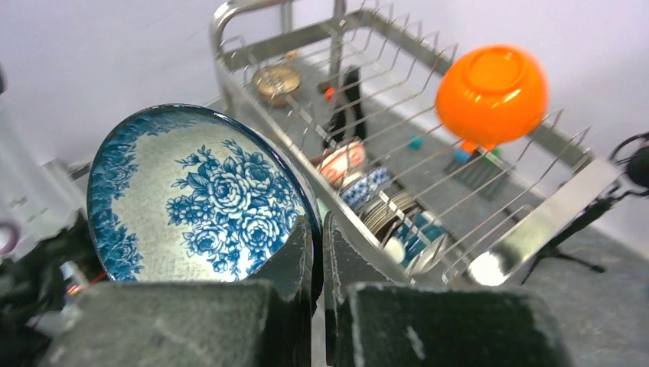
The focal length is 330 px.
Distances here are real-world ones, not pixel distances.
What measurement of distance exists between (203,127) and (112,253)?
3.19 inches

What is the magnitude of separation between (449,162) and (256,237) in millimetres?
715

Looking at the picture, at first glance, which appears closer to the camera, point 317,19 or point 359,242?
point 359,242

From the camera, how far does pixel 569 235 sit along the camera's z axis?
59.9 cm

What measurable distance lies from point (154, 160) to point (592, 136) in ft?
2.556

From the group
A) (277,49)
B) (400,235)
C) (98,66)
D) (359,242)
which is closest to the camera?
(359,242)

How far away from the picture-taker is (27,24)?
1.904 feet

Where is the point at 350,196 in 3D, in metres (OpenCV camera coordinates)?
(0.049, 0.021, 0.598)

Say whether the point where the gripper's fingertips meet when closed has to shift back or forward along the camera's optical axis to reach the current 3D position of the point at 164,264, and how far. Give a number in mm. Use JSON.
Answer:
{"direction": "forward", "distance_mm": 33}

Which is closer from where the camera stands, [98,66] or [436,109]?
[436,109]

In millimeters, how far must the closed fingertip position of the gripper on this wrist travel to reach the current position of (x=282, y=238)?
39

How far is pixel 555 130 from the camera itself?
0.337m

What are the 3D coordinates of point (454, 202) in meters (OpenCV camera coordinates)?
(0.293, 0.041, 0.736)

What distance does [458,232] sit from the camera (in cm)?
68.9

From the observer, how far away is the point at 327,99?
896 millimetres

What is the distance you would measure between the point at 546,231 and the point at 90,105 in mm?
872

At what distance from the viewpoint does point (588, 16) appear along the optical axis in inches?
21.43

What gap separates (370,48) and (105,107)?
669 mm

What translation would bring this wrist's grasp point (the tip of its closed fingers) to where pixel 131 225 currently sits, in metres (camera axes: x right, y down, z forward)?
(-0.099, 0.005, 0.023)

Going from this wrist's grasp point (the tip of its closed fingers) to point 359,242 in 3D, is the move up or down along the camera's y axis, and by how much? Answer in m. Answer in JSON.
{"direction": "down", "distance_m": 0.031}

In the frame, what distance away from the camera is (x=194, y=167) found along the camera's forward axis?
0.178 m

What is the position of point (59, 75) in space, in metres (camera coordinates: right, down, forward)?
(-0.529, -0.220, 0.658)

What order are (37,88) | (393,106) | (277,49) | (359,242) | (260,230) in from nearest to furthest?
1. (260,230)
2. (359,242)
3. (277,49)
4. (37,88)
5. (393,106)

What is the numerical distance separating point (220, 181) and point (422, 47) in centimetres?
36.1

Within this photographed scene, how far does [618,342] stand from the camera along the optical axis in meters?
0.571

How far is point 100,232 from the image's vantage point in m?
0.162

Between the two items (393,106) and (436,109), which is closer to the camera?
(436,109)
